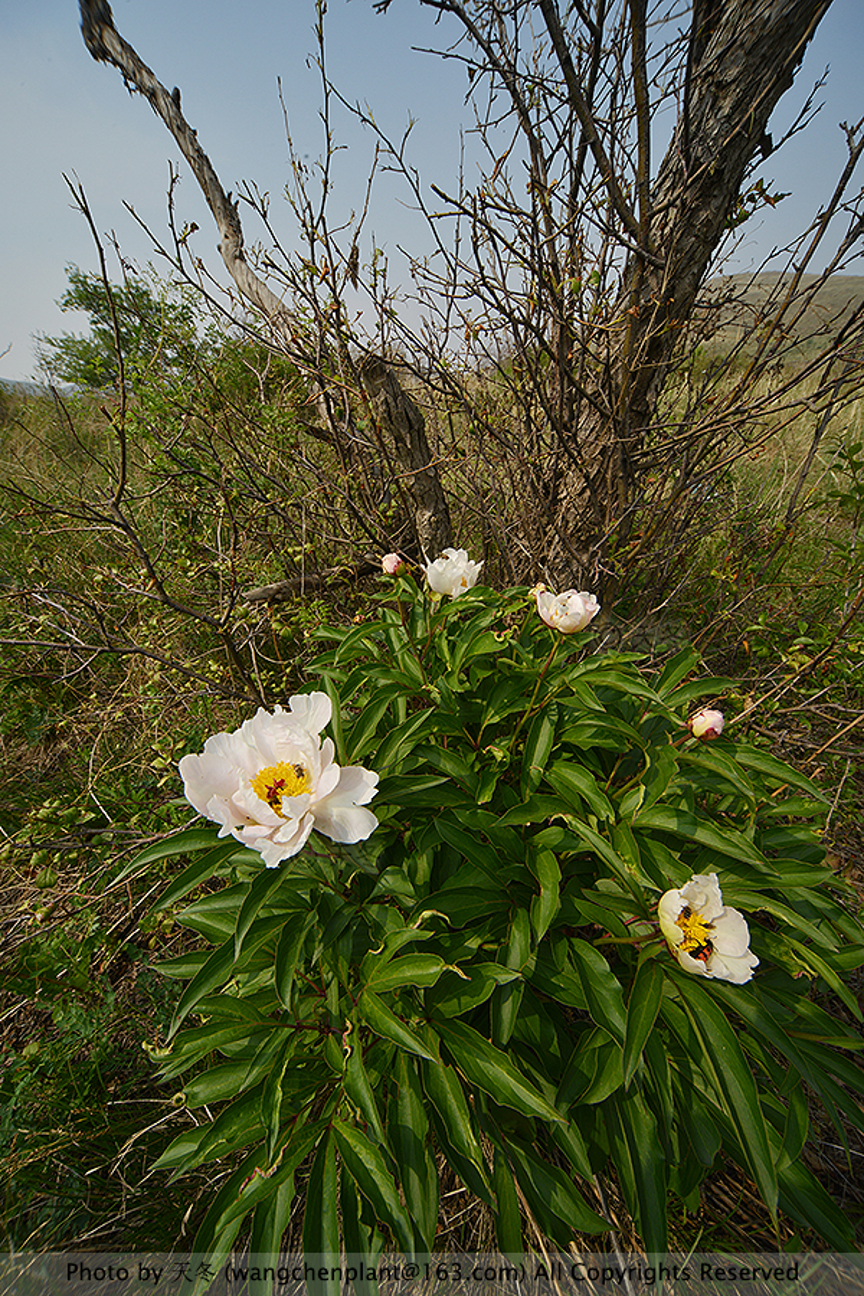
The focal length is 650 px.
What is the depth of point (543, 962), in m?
0.406
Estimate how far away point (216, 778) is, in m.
0.351
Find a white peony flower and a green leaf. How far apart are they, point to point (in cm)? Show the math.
White peony flower: at (280, 782), depth ~ 36.2 cm
Green leaf: at (730, 1082), depth ~ 34.2 cm
Difference across the image ~ 28.5 cm
Depth difference = 36.2 - 34.2 = 2.0 cm
Straight-line distance = sqrt(difference across the image**2 + depth difference**2) = sqrt(28.5**2 + 2.0**2) = 28.6 cm
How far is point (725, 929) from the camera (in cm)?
35.0
